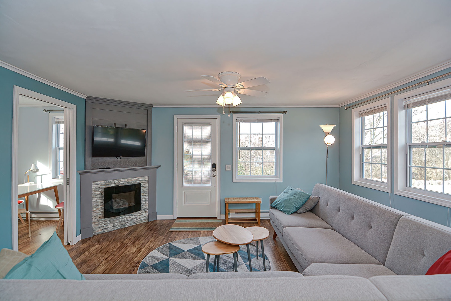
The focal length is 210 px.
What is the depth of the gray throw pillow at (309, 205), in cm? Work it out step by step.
Edges: (316, 196), (301, 213)
True size ≈ 34.5 cm
Size in the image = sqrt((316 - 301)^2 + (213 - 196)^2) = 23 px
Depth = focal length * true size / size in the image = 210 * 34.5 / 23 = 315.0 cm
